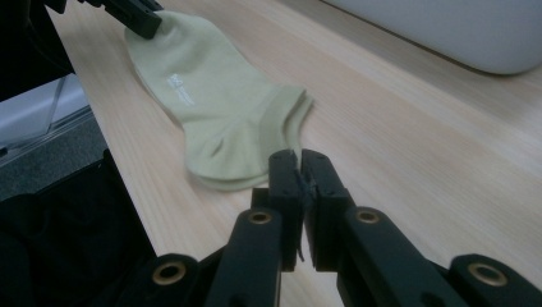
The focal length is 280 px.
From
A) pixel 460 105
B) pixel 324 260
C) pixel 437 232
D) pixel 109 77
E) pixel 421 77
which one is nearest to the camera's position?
pixel 324 260

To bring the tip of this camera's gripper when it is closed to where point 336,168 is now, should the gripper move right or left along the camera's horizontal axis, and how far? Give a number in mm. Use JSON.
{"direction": "right", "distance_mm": 32}

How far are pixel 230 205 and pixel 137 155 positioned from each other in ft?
0.276

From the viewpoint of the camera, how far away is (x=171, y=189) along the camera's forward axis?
17.7 centimetres

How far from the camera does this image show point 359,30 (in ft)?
0.849

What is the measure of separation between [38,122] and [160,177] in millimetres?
1430

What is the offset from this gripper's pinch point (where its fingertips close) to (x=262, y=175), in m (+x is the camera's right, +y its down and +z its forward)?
(-0.014, 0.008, 0.063)

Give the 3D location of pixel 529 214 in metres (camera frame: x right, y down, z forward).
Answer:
(0.133, 0.031, 0.141)

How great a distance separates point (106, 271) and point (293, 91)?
0.210m

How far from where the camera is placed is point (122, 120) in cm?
22.3

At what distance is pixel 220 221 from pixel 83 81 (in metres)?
0.212

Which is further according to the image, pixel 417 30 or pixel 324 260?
pixel 417 30

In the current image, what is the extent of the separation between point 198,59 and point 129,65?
7.9cm

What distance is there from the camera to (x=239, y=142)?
188mm

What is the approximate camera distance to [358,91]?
0.210 metres

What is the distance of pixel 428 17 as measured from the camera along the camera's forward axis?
0.206m

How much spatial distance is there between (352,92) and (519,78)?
117mm

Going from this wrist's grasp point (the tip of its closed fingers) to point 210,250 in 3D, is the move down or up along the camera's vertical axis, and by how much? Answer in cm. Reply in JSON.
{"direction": "down", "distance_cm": 4.6}

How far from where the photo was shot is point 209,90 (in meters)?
0.230

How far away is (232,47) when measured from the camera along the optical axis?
0.249 metres

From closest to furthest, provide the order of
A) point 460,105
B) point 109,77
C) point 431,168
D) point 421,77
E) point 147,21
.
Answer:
point 431,168, point 460,105, point 421,77, point 147,21, point 109,77

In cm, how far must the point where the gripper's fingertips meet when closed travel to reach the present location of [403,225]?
7.6

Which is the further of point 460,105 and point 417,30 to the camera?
point 417,30

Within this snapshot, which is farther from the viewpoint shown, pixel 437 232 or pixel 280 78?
pixel 280 78

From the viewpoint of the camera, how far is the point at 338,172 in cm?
17.0

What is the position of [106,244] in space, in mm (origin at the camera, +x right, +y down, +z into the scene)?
(-141, 79, 237)

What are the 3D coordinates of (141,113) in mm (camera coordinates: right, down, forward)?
(-105, -33, 226)
